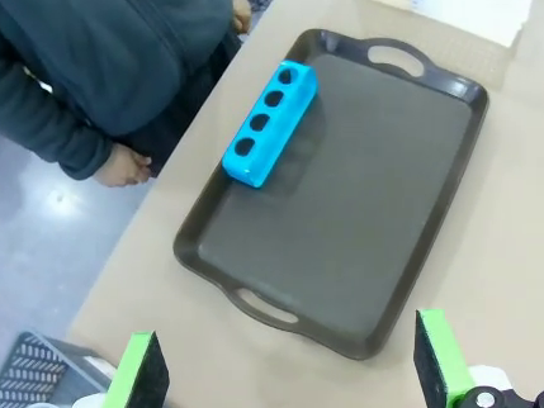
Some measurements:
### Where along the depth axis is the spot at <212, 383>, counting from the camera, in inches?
About 20.9 inches.

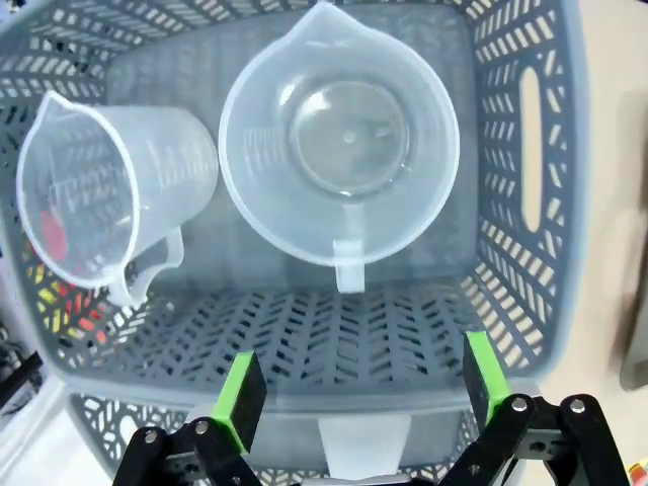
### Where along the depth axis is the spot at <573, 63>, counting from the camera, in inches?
About 4.3 inches.

